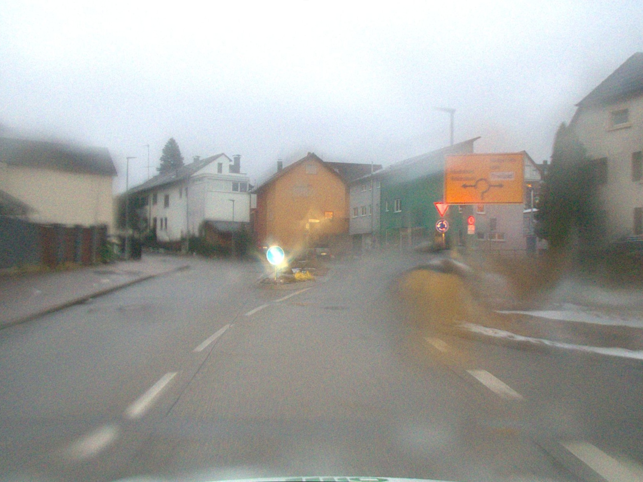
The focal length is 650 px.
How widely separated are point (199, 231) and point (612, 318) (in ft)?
173

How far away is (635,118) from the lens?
32.6 meters

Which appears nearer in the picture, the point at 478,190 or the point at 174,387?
the point at 174,387

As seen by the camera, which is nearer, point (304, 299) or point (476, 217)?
point (304, 299)

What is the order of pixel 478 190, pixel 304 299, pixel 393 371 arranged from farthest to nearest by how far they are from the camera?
pixel 304 299 → pixel 478 190 → pixel 393 371

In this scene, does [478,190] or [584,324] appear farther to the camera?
[478,190]

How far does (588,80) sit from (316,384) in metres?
11.3

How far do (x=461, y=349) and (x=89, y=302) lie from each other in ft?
33.7

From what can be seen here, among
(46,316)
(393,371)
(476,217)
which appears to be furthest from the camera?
(476,217)

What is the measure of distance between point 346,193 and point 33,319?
65916mm

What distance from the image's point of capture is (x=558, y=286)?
13.1 m

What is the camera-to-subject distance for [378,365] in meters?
8.30

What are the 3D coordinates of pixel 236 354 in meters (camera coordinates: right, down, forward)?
(-1.17, 1.48, 8.88)

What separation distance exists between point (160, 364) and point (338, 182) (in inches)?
2770

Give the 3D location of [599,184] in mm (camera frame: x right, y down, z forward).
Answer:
(14541, -2810, 34393)

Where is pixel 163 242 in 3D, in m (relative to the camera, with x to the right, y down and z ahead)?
(-16.83, 0.14, 68.82)

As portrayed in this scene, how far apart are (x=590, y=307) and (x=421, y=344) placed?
17.3ft

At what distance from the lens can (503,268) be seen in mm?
13467

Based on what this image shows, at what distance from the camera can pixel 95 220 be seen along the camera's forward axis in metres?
38.6

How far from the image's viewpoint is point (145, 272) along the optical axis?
1155 inches

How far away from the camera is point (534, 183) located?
1574 centimetres

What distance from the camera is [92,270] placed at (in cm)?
2971

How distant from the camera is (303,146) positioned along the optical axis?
70.8 ft
